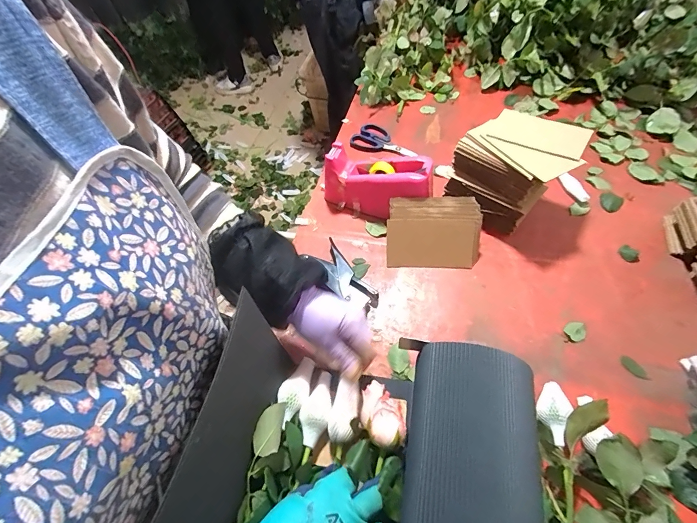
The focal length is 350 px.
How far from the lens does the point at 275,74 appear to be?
233.1cm

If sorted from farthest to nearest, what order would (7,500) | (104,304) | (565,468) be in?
(565,468) > (104,304) > (7,500)

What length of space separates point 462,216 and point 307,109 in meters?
1.75

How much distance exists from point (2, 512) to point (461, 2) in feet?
4.11

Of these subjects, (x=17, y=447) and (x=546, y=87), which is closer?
(x=17, y=447)

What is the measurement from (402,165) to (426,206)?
0.09 m

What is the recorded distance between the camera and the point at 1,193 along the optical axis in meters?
0.17

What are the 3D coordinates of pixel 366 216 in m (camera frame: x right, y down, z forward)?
(0.033, -0.083, 0.651)

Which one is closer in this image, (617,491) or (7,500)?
(7,500)

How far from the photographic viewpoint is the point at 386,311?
0.55 m

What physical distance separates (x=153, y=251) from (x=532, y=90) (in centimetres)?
90.6

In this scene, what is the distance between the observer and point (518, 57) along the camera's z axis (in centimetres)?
80.8

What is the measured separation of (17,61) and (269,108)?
2179 millimetres

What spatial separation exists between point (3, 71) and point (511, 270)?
1.948 feet

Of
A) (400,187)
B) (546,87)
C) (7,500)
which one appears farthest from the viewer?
(546,87)

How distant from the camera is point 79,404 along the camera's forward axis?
17.8 cm

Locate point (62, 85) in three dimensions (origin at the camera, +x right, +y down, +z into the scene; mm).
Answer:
(-156, -96, 193)

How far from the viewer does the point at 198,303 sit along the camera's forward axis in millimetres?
267

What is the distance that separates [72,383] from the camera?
7.04 inches

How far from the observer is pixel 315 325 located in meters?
0.38

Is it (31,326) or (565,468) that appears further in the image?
(565,468)

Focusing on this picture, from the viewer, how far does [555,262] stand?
566 mm

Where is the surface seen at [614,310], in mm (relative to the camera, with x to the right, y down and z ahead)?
(393, 72, 522)
